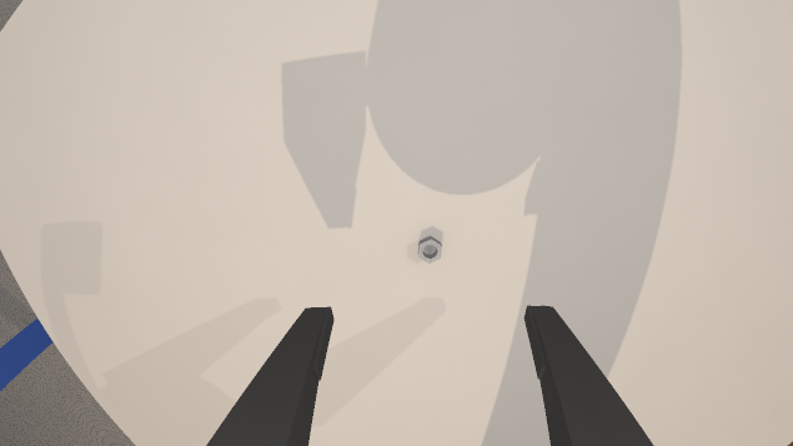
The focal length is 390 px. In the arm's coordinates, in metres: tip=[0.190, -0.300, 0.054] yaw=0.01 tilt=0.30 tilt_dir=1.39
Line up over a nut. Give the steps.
Nut: pixel (435, 254)
Where the gripper would land: (424, 275)
Error right in the image ≈ 0.004 m
Error up in the image ≈ 0.011 m
Image right, in the arm's axes = (cos(yaw), sin(yaw)) = (cos(0.01), sin(0.01)) = (1.000, 0.010)
Image up, in the arm's axes = (-sin(yaw), cos(yaw)) = (-0.010, 1.000)
Move = error right · image right + error up · image up = 0.004 · (1.000, 0.010) + 0.011 · (-0.010, 1.000) = (0.004, 0.011) m
New position = tip + move = (0.190, -0.300) + (0.004, 0.011) = (0.194, -0.289) m
Distance to move = √(0.004² + 0.011²) = 0.012 m
Lined up already (within 0.02 m)? 0.012 < 0.02, so yes
